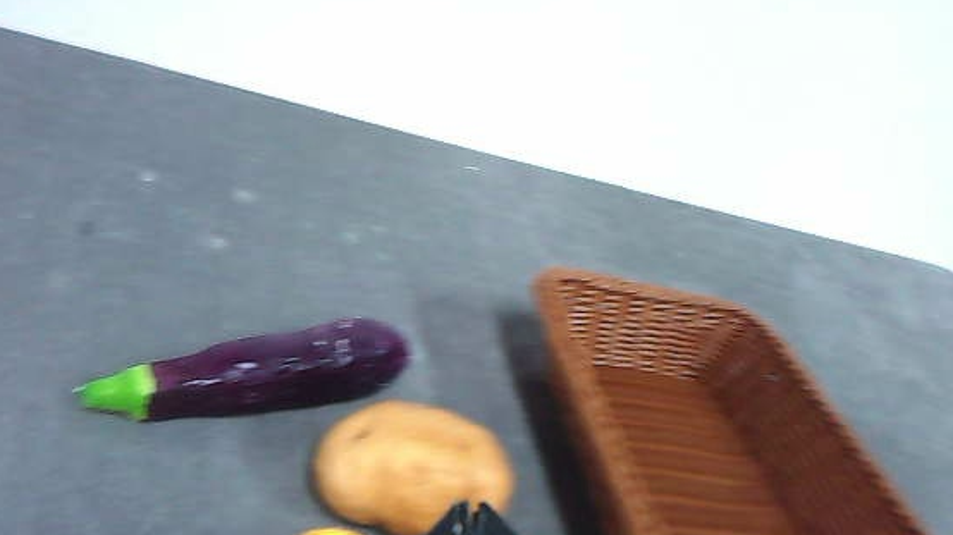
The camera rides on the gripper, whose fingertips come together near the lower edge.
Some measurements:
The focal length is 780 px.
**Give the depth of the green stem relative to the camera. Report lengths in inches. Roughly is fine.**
14 in

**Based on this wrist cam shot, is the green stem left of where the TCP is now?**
yes

